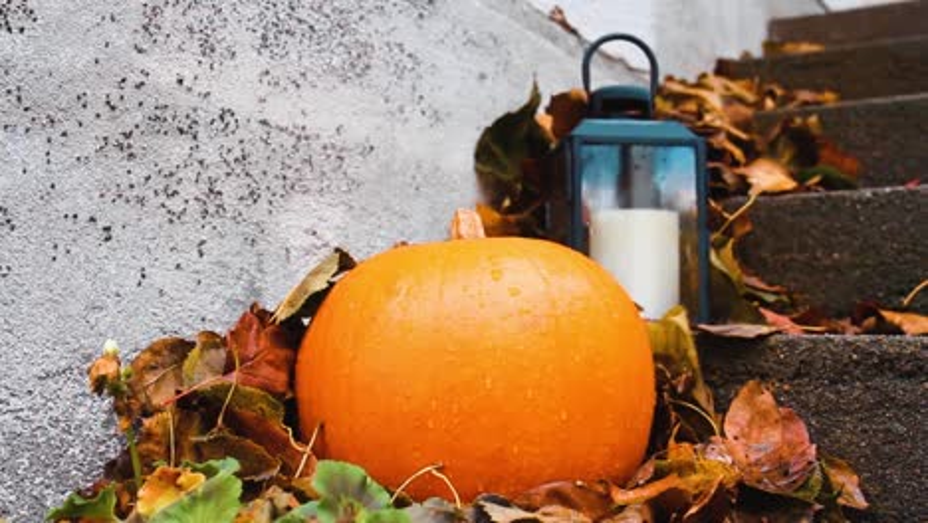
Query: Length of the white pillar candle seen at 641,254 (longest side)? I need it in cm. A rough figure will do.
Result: I make the white pillar candle seen at 641,254 about 10 centimetres.
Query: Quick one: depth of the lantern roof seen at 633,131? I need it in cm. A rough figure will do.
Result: 150 centimetres.
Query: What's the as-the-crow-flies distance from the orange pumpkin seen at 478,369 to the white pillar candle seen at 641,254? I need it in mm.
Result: My estimate is 338 millimetres.
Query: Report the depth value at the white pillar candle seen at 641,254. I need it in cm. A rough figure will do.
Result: It's roughly 148 centimetres from the lens.
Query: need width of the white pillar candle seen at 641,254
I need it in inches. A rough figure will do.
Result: Probably around 3 inches.
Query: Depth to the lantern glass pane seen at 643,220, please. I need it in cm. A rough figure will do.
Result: Depth: 149 centimetres.
